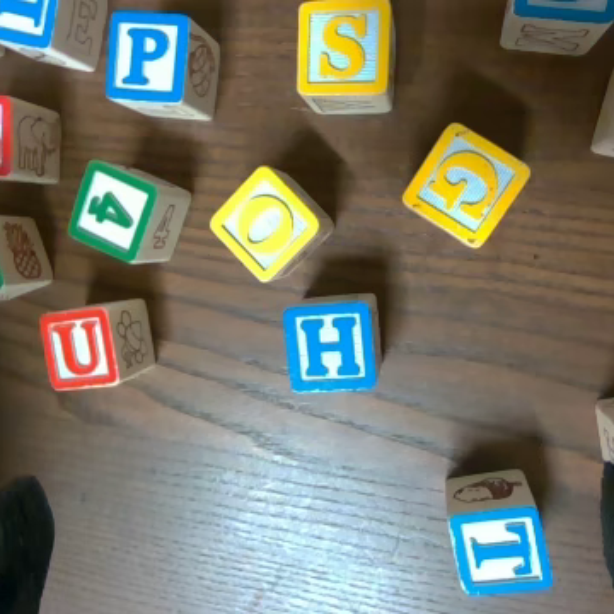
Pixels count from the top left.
Query: To drag the block at column 345, row 26 away from the yellow cube at column 471, row 178, should I pull it leftward in the picture?
Result: Yes.
Query: Taking horizontal pixel position as a number rising toward the right, does the block at column 345, row 26 score higher than the yellow cube at column 471, row 178?
Result: No.
